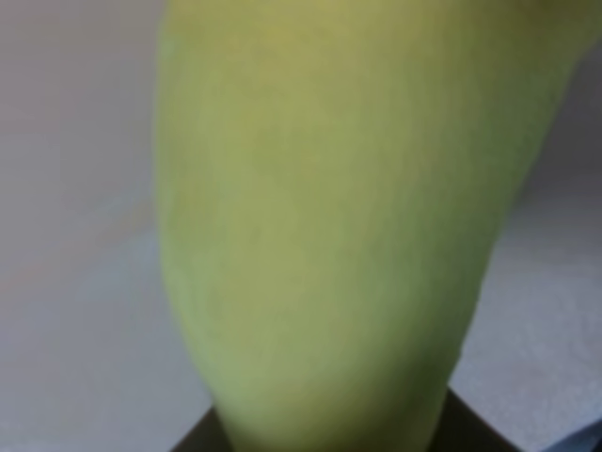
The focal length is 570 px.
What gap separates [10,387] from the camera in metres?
0.300

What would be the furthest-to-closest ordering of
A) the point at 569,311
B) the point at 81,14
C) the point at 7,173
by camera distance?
the point at 569,311 → the point at 7,173 → the point at 81,14

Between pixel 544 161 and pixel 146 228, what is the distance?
0.186 metres

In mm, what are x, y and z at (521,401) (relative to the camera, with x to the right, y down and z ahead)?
(116, 93, 311)

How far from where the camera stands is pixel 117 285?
28.0 centimetres

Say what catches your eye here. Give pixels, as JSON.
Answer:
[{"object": "banana", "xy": [329, 217]}]

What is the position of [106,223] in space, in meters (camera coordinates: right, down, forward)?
(-0.093, -0.003, 0.268)

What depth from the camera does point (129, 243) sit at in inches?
10.70

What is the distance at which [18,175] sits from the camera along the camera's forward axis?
25.9 cm

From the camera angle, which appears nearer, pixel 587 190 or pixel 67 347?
pixel 587 190

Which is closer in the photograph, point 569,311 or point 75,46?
point 75,46

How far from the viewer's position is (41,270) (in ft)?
0.907

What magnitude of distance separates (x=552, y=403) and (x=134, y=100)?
0.865 feet

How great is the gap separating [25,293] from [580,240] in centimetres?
27.0

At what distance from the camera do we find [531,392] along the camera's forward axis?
30.9 cm

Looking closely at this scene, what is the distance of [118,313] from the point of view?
0.936ft

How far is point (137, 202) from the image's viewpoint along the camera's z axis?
0.264 metres

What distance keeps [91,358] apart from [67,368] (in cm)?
1.5
